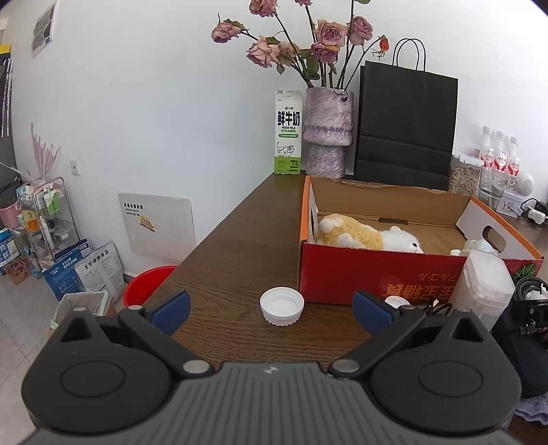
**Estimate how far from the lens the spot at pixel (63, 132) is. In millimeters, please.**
The camera is 1008 millimeters from the spot at pixel (63, 132).

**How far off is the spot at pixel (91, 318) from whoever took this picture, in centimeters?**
About 7.3 centimeters from the camera.

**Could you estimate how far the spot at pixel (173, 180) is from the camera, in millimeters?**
The spot at pixel (173, 180) sits about 940 millimeters away.

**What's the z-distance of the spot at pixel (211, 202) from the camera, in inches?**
36.8 inches or so.

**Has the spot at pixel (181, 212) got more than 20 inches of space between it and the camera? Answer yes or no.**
yes

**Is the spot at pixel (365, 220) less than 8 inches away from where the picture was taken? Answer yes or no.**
no

